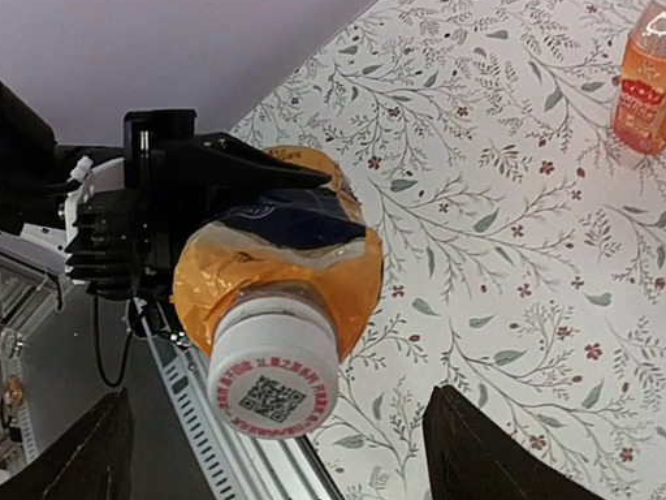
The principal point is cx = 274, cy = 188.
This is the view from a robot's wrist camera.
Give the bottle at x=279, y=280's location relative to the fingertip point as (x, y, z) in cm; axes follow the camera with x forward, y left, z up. 1.9, 0.0, 2.8
